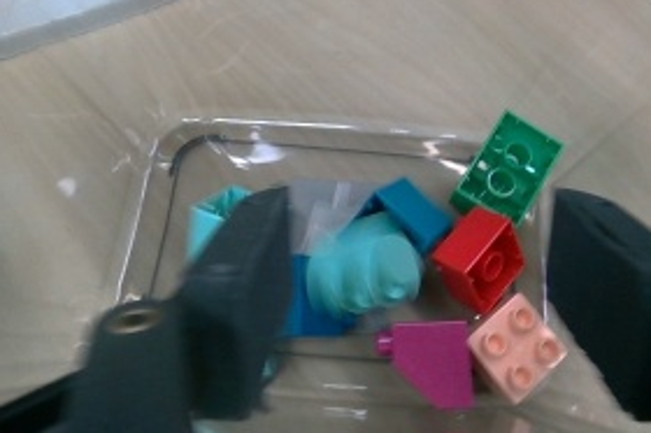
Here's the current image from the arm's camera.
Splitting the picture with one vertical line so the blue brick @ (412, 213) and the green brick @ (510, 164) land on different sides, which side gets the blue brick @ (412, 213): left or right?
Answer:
left
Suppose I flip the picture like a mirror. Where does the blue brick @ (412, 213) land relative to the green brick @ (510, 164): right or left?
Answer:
right
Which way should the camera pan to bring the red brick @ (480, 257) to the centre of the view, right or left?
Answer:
right
